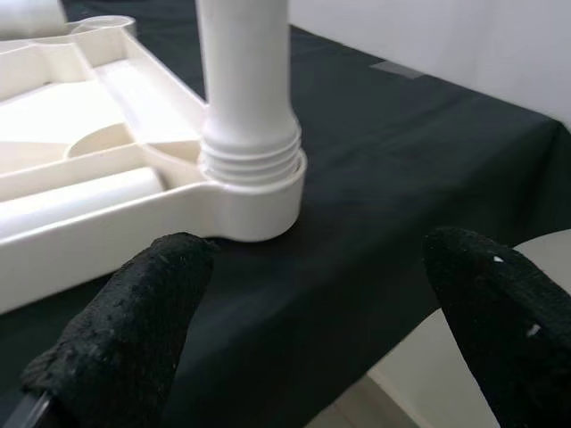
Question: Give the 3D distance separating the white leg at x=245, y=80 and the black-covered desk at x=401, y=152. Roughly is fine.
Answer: 17 centimeters

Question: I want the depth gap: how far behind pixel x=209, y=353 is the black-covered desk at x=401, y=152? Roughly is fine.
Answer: 13 centimeters

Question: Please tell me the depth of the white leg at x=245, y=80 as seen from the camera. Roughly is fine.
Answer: 17 centimeters

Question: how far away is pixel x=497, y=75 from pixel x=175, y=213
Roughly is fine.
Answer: 36 centimeters

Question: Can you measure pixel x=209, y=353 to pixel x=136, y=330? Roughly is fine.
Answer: 11 centimeters

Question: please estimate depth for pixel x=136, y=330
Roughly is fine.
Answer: 6 centimeters

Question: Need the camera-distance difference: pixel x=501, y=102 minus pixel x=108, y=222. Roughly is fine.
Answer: 20 centimeters

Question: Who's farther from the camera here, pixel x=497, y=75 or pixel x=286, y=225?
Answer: Pixel x=497, y=75

